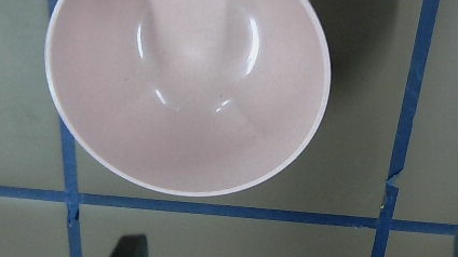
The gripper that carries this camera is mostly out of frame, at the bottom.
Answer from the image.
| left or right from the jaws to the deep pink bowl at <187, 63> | Left |
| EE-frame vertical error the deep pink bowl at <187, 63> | 4.2 centimeters up |
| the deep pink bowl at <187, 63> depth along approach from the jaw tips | 17.8 centimeters |
